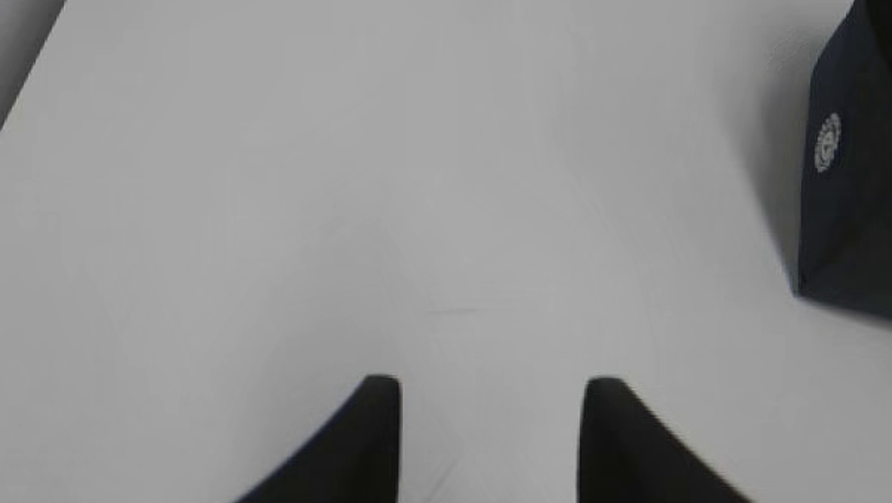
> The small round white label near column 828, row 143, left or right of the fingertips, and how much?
19.6cm right
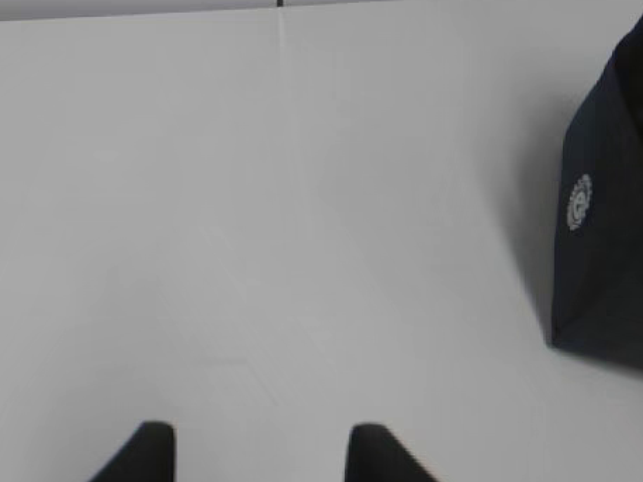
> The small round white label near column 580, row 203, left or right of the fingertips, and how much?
19.6cm right
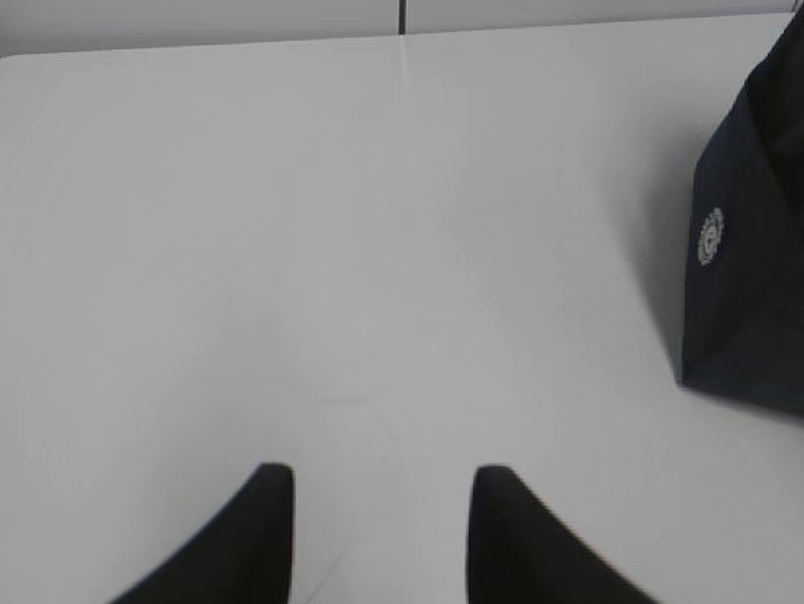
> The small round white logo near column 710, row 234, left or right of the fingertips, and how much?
19.7cm right
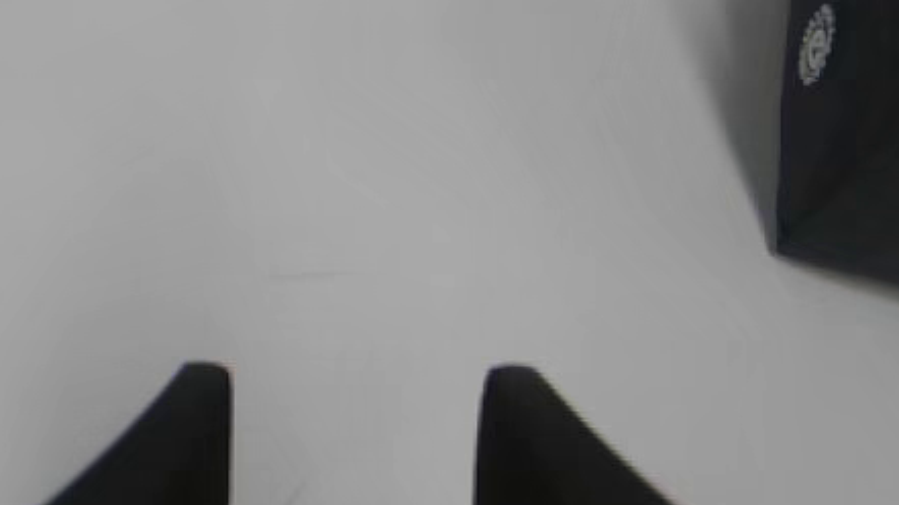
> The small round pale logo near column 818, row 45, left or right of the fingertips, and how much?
19.5cm right
